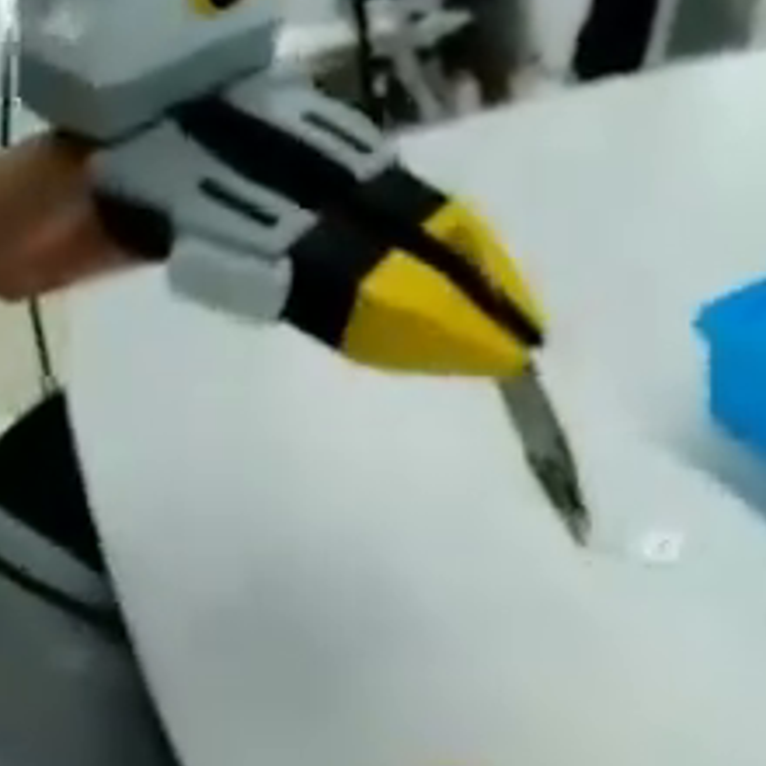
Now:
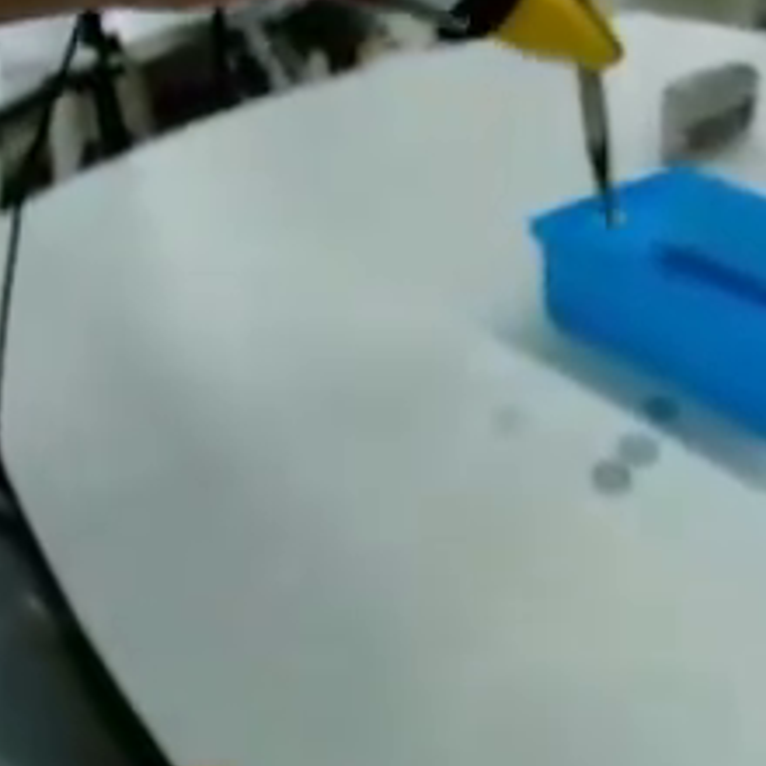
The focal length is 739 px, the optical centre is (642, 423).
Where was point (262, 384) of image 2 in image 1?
[397, 481]
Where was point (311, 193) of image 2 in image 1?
hidden
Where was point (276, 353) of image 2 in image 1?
[414, 443]
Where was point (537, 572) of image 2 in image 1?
[694, 739]
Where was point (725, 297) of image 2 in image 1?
out of view
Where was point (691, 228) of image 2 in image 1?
out of view
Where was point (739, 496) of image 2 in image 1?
out of view
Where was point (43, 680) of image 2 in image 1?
out of view
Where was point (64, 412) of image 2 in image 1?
[182, 491]
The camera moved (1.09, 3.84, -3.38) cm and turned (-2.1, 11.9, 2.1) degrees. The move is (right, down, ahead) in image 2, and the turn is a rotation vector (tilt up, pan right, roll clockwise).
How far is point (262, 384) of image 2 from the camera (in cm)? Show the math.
Match in image 1: (397, 481)
Lens distortion: too large to triangulate
Depth ≈ 32.2 cm
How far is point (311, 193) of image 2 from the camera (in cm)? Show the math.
Match in image 1: hidden, so can't triangulate
Depth ≈ 50.2 cm
